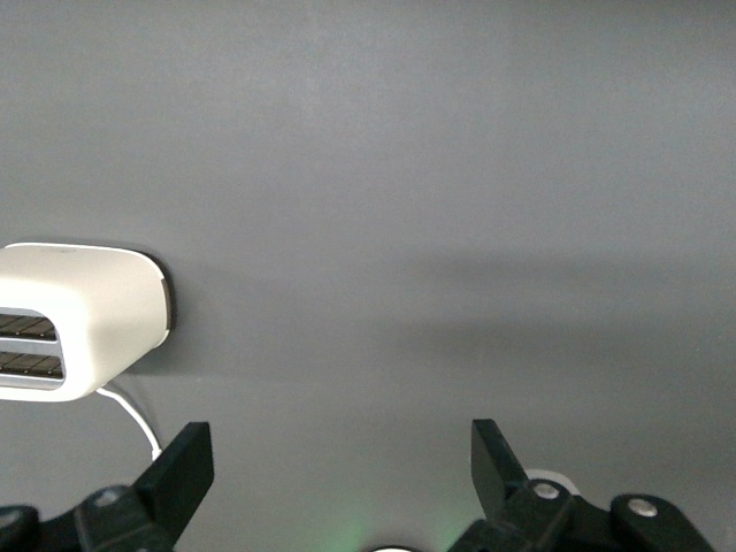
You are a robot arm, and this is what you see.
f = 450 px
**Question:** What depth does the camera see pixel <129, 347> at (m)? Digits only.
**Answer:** 0.493

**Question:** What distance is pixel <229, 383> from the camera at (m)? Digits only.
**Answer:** 0.609

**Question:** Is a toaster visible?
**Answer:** Yes

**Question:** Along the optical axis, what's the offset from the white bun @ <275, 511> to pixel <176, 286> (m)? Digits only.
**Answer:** Not in view

